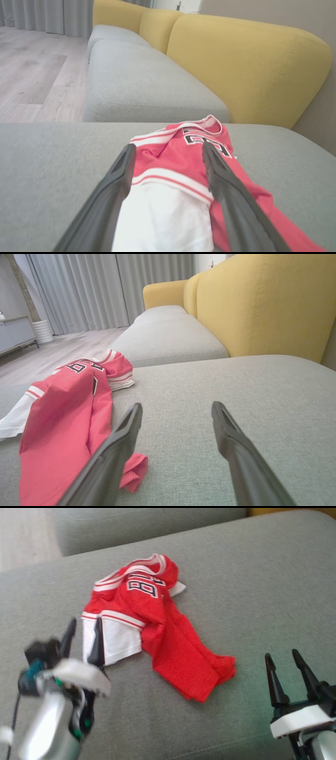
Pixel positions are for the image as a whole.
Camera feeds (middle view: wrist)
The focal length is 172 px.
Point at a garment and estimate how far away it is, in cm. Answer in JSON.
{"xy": [65, 408], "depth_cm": 24.7}
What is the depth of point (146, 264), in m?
3.21
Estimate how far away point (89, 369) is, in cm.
30.5
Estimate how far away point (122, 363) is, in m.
0.36
